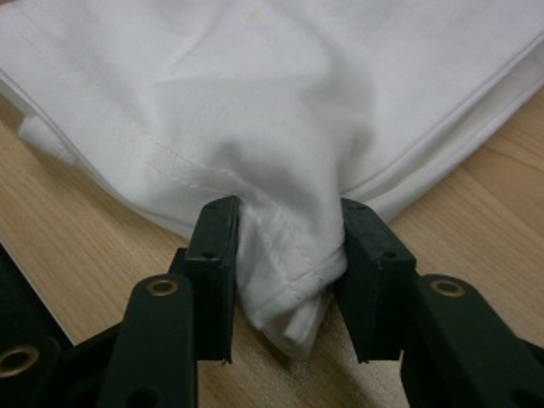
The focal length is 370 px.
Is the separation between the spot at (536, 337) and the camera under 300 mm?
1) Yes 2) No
1
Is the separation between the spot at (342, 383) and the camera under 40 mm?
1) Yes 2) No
2
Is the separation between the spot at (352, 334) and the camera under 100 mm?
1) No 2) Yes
2
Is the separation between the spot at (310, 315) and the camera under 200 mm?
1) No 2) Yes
2
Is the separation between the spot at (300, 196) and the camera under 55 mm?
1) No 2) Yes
1
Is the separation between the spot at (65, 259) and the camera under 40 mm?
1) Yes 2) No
2
